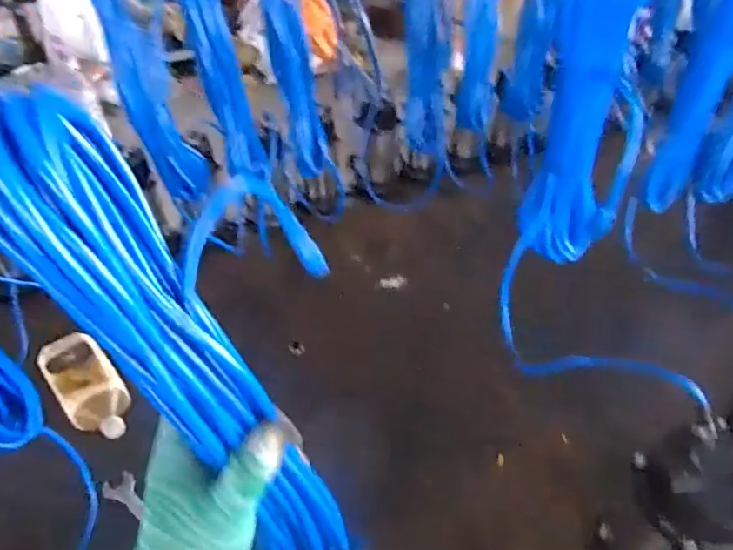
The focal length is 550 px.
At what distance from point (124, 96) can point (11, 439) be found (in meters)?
0.444

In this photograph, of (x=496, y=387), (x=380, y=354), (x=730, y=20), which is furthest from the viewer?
(x=380, y=354)

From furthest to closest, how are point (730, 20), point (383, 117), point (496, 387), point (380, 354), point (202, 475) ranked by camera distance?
point (383, 117), point (380, 354), point (496, 387), point (730, 20), point (202, 475)

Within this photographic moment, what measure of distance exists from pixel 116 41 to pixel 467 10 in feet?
1.647

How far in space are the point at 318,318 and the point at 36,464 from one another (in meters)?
0.587

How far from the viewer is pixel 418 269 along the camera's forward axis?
1.166 m

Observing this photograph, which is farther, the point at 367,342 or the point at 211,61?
the point at 367,342

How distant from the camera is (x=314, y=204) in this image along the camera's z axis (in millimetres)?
1322

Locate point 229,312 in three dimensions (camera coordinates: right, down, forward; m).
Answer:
(-0.246, 0.070, 0.994)

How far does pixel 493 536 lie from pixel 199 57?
74.7 centimetres

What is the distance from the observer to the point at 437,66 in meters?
0.884

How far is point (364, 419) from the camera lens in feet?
3.084

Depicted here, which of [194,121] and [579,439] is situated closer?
[579,439]

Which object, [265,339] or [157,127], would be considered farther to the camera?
[265,339]

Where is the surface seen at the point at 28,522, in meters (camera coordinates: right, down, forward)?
(-0.619, 0.455, 0.996)

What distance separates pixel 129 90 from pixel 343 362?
562mm

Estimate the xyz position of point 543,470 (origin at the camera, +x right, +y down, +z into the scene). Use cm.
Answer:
(25.8, 28.5, 77.9)

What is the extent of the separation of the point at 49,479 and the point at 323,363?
1.840 feet

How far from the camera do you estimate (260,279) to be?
40.99 inches

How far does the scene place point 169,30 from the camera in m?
0.710

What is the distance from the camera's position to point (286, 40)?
0.749m

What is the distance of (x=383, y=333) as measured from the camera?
1.054m

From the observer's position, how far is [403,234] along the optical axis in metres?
1.274
